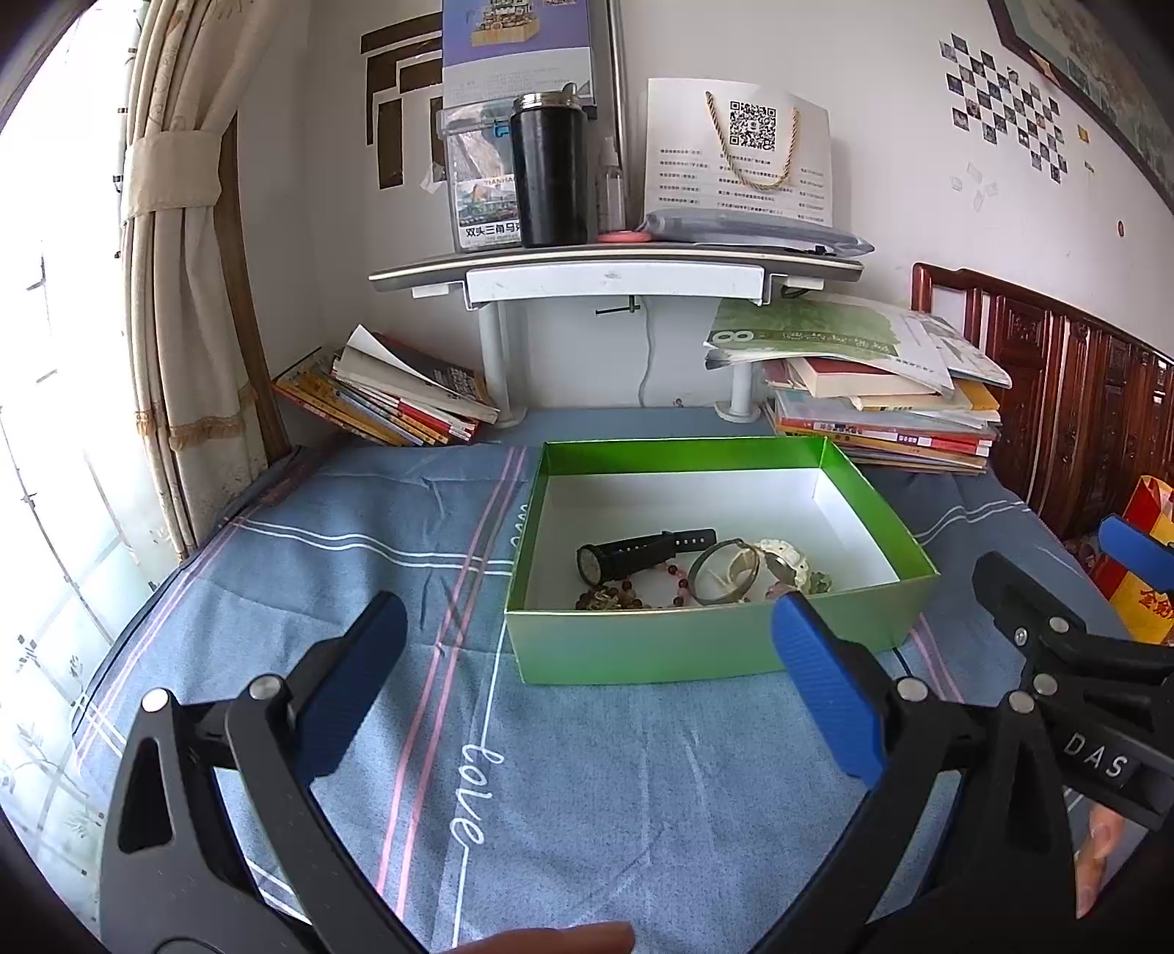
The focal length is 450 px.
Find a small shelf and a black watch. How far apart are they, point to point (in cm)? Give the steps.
Small shelf: at (616, 267), depth ≈ 32.9 cm
Black watch: at (630, 553), depth ≈ 33.7 cm
Difference across the image ≈ 22.1 cm
Depth difference = 33.7 - 32.9 = 0.8 cm
Straight-line distance = √(difference across the image² + depth difference²) = √(22.1² + 0.8²) = 22.1 cm
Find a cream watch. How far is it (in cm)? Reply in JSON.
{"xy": [789, 557], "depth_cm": 29.1}
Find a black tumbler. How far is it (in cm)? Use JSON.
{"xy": [549, 172], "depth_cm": 34.8}
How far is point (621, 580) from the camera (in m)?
0.342
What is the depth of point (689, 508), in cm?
42.4
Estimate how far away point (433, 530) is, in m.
0.414
